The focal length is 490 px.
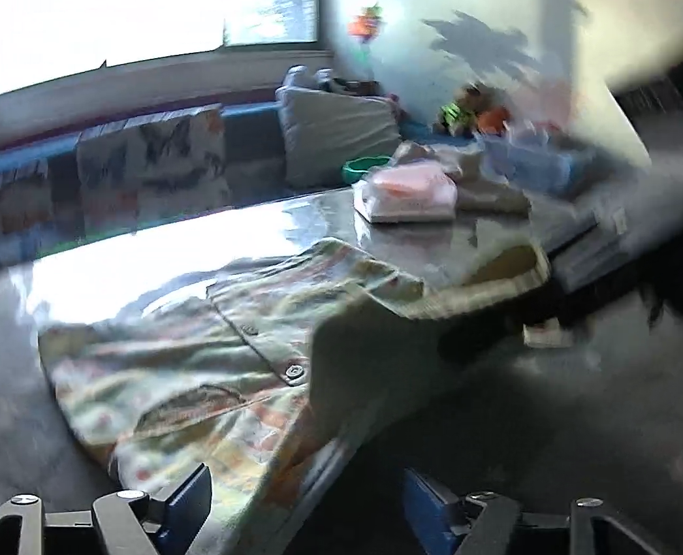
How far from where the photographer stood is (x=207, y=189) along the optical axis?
6.213 feet

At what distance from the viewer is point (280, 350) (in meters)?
0.361

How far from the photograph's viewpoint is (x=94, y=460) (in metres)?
0.258

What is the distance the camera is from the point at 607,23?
149.7 cm

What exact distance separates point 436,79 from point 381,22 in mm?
420

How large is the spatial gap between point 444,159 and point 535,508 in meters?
0.648

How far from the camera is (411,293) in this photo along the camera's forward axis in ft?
1.446

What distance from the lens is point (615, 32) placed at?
1483 mm

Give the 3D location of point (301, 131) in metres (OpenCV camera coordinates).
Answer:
(-0.169, -0.655, 2.098)

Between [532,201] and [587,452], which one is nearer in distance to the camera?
[587,452]

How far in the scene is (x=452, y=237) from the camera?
0.599 m

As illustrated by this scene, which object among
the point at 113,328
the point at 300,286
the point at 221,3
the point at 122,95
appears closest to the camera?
the point at 113,328

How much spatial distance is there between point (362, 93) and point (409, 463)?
2638mm

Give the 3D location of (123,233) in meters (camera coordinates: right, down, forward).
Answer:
(-0.821, -0.189, 1.721)

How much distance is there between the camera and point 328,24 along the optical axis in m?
2.899

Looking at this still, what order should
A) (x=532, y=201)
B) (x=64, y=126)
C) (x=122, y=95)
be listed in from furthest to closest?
1. (x=122, y=95)
2. (x=64, y=126)
3. (x=532, y=201)

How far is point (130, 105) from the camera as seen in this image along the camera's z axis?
221.8 cm

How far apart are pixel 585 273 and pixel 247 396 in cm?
23.0

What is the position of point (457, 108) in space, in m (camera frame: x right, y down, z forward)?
(0.548, -0.808, 2.163)

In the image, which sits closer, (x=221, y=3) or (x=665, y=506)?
(x=665, y=506)

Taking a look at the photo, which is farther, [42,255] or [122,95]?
[122,95]

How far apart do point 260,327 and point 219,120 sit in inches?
68.68

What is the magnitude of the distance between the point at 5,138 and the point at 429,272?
7.069 feet
